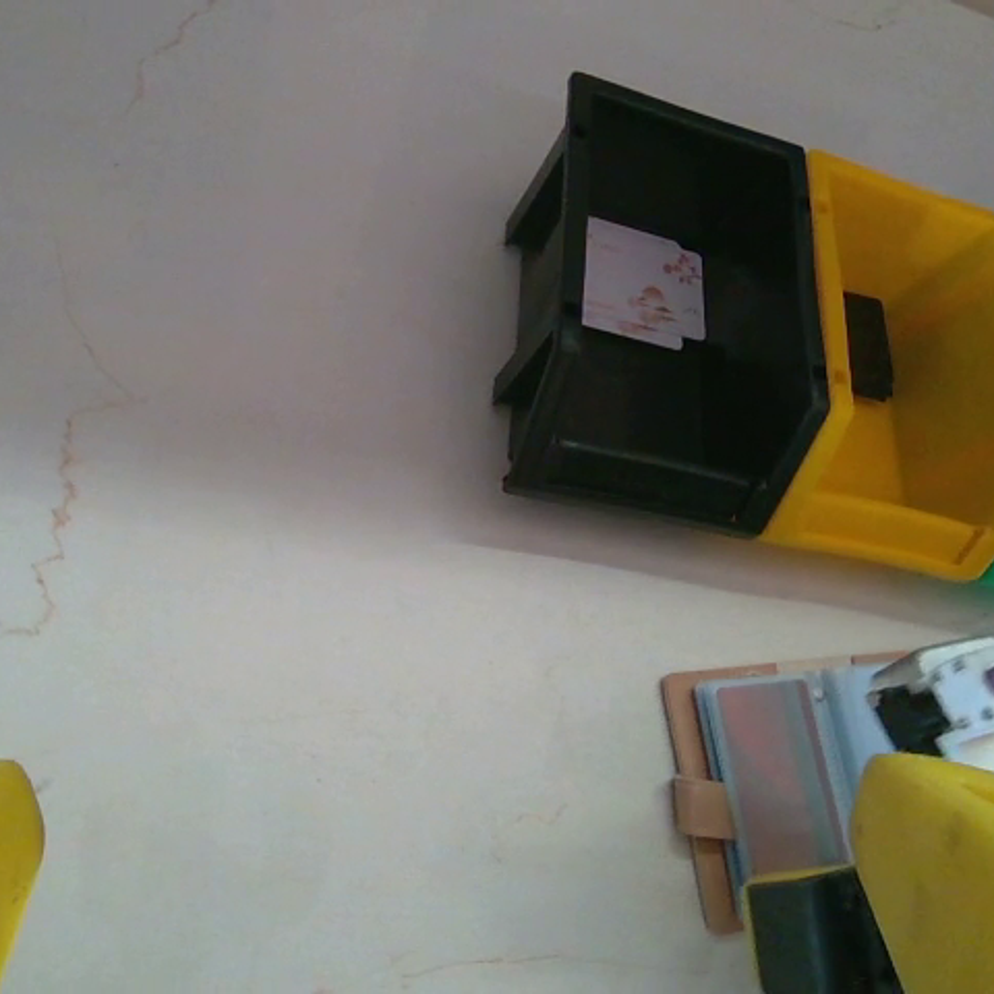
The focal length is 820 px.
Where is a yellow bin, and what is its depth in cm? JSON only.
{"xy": [922, 477], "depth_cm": 41.5}
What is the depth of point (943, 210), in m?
0.396
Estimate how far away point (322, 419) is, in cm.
34.9
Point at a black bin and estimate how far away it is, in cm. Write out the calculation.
Position in the image: (698, 433)
Endpoints: (634, 505), (703, 116)
Size in the image = sqrt((703 - 634)^2 + (505 - 116)^2) = 395 px
True size ≈ 18.1 cm
Depth = focal length * true size / size in the image = 820 * 18.1 / 395 = 37.6 cm
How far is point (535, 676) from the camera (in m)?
0.338
